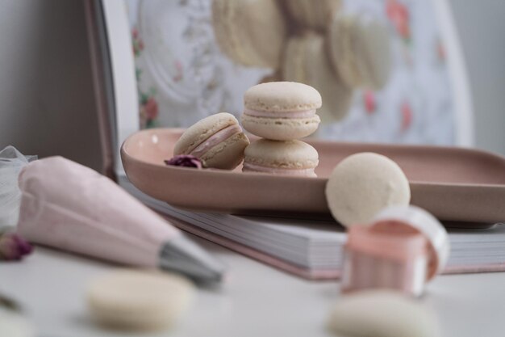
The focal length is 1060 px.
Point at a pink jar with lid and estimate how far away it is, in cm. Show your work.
Position in the image: (394, 251)
Edges: (342, 271), (446, 233)
Span in the image = sqrt((446 - 342)^2 + (271 - 233)^2) = 111 px
Physical span: about 5.3 cm
Depth = focal length * physical span / span in the image = 1060 * 5.3 / 111 = 50.6 cm
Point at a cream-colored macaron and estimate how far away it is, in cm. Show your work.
Position in the image: (139, 299)
Edges: (88, 300), (191, 297)
Span in the image = sqrt((191 - 88)^2 + (300 - 297)^2) = 103 px
Physical span: about 4.5 cm
Depth = focal length * physical span / span in the image = 1060 * 4.5 / 103 = 46.3 cm
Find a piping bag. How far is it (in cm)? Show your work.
Position in the image: (102, 221)
Edges: (18, 184), (222, 273)
Span in the image = sqrt((222 - 18)^2 + (273 - 184)^2) = 223 px
Physical span: about 11.4 cm
Depth = focal length * physical span / span in the image = 1060 * 11.4 / 223 = 54.2 cm
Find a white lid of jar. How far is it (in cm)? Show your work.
Position in the image: (425, 229)
Edges: (392, 206), (448, 259)
Span in the image = sqrt((448 - 392)^2 + (259 - 206)^2) = 77 px
Physical span: about 3.7 cm
Depth = focal length * physical span / span in the image = 1060 * 3.7 / 77 = 50.9 cm
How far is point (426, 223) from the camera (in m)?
0.506
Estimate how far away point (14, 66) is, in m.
0.772
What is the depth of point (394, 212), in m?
0.507
